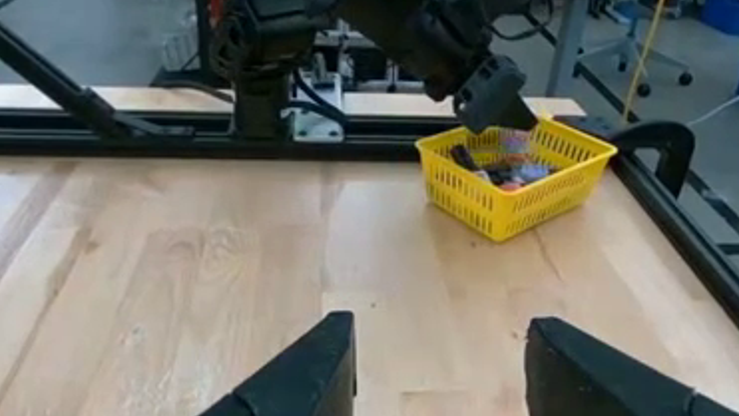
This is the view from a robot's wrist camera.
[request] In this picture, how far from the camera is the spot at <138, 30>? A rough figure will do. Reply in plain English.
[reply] 336 centimetres or so.
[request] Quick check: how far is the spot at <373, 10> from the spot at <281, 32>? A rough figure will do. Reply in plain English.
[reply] It comes to 12 centimetres.
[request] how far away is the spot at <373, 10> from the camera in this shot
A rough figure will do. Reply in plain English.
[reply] It's 48 centimetres away.
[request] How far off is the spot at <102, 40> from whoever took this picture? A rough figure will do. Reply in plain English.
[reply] Approximately 320 centimetres.
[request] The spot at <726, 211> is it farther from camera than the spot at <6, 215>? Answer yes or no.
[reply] yes
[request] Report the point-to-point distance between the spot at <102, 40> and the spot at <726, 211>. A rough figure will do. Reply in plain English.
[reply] Somewhere around 291 centimetres.
